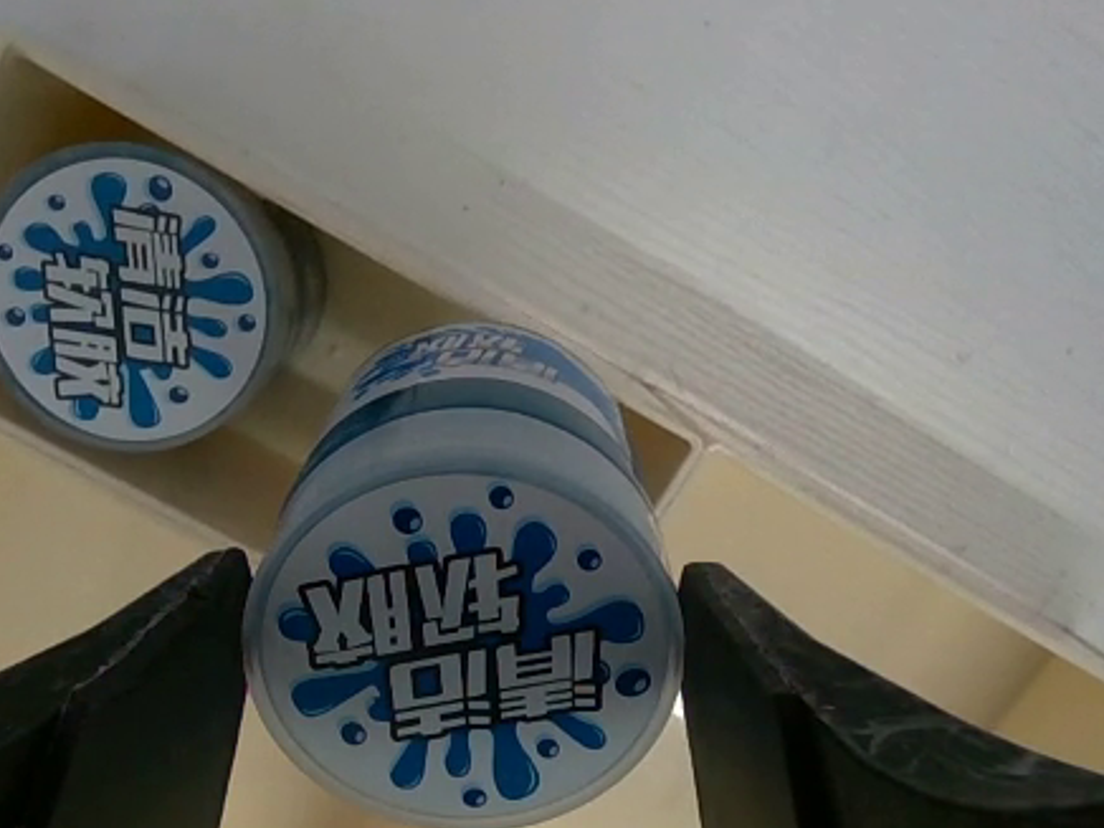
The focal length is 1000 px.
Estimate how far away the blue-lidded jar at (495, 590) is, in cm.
14.0
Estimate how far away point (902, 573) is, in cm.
30.6
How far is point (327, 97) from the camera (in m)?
0.264
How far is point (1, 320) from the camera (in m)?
0.205
